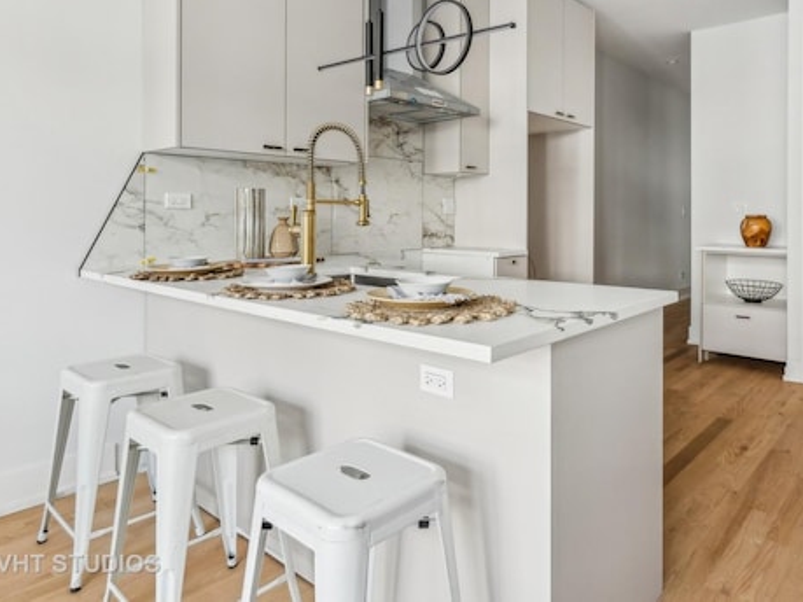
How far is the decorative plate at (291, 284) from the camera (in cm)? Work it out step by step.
Endpoints: (237, 282), (332, 281)
Real size ≈ 27.6 cm
Apparent size = √((332 − 237)² + (282 − 281)²) = 95 px
Focal length ≈ 580 px
Distance from the camera = focal length × real size ÷ apparent size = 580 × 27.6 ÷ 95 = 168.5 cm
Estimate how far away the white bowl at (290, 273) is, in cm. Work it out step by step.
Endpoints: (266, 274), (309, 271)
Real size ≈ 13.2 cm
Apparent size = √((309 − 266)² + (274 − 271)²) = 43 px
Distance from the camera = focal length × real size ÷ apparent size = 580 × 13.2 ÷ 43 = 178.0 cm
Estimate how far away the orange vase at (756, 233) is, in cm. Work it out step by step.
Endpoints: (756, 214), (756, 248)
Real size ≈ 25.2 cm
Apparent size = 248 − 214 = 34 px
Distance from the camera = focal length × real size ÷ apparent size = 580 × 25.2 ÷ 34 = 429.9 cm
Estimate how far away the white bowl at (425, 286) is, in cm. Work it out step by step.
Endpoints: (396, 284), (451, 284)
Real size ≈ 13.4 cm
Apparent size = 451 − 396 = 55 px
Distance from the camera = focal length × real size ÷ apparent size = 580 × 13.4 ÷ 55 = 141.3 cm
